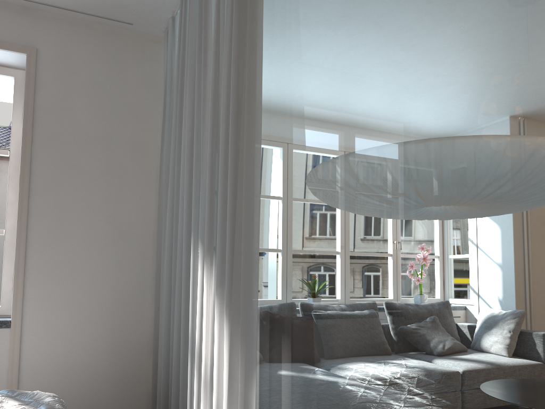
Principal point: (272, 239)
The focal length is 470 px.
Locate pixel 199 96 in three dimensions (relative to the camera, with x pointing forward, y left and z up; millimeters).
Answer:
(2318, 358, 705)

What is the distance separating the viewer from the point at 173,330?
265 centimetres

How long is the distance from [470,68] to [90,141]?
2.75 m

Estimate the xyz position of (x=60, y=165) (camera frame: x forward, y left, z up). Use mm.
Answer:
(3039, 1369, 478)

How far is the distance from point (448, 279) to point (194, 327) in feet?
4.83

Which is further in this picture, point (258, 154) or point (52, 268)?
point (52, 268)

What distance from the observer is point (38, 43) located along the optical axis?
120 inches

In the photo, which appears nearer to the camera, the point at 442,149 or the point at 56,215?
the point at 442,149

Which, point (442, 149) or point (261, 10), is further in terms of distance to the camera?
point (261, 10)

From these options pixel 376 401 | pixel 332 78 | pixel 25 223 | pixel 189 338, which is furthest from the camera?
pixel 25 223

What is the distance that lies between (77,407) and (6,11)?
2.54m

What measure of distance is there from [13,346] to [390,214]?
2.62 m

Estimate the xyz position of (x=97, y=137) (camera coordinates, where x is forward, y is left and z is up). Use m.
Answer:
(3.15, 1.17, 0.68)

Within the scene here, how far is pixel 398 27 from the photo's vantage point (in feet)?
3.68

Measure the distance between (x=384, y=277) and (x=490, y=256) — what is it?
31cm

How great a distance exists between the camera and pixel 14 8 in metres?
2.99

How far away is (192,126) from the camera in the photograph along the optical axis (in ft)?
7.96

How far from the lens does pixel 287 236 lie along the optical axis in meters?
1.61

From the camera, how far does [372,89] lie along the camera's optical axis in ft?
3.95

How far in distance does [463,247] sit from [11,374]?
284cm

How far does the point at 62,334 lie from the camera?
9.75ft

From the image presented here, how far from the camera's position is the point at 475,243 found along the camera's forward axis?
89 centimetres

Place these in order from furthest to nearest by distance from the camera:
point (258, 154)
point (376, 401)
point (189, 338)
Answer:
point (189, 338) → point (258, 154) → point (376, 401)
